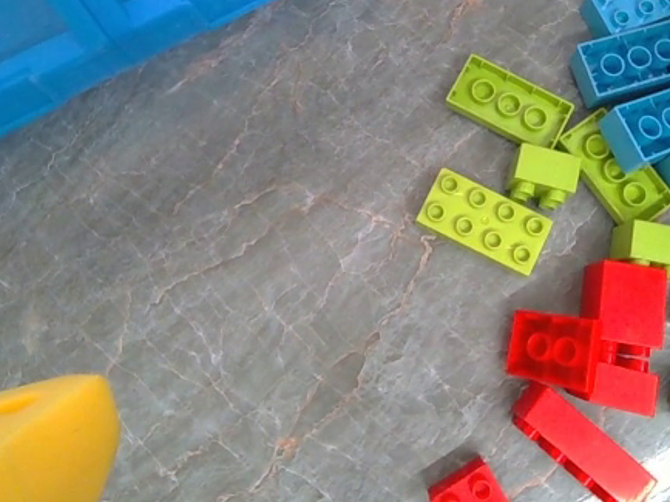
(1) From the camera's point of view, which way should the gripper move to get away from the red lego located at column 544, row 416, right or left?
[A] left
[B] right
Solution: [A] left
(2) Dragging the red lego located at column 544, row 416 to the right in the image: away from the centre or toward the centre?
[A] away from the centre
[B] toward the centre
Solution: [A] away from the centre
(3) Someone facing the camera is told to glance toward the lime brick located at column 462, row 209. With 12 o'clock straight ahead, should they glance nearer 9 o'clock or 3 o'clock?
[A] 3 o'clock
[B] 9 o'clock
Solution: [B] 9 o'clock
